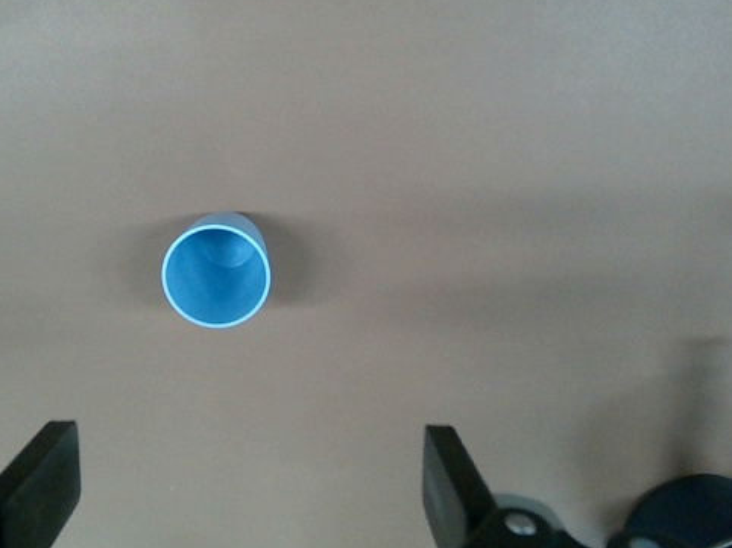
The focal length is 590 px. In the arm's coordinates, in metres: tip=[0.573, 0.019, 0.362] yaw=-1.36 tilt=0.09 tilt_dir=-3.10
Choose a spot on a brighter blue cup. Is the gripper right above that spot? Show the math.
Brighter blue cup: pixel (216, 267)
Going straight down, the gripper lands at: (284, 210)
Gap right in the picture ≈ -0.061 m
Gap up in the picture ≈ -0.047 m
Picture right, in the arm's axes = (cos(yaw), sin(yaw)) = (cos(-1.36), sin(-1.36)) = (0.209, -0.978)
Picture up, in the arm's axes = (-sin(yaw), cos(yaw)) = (0.978, 0.209)
Move = gap right × picture right + gap up × picture up = -0.061 × (0.209, -0.978) + (-0.047) × (0.978, 0.209) = (-0.059, 0.050) m
Target = tip + move = (0.573, 0.019) + (-0.059, 0.050) = (0.514, 0.069) m
Distance to move = √((-0.059)² + 0.050²) = 0.077 m
Lined up (within 0.02 m)? 0.077 ≥ 0.02, so no
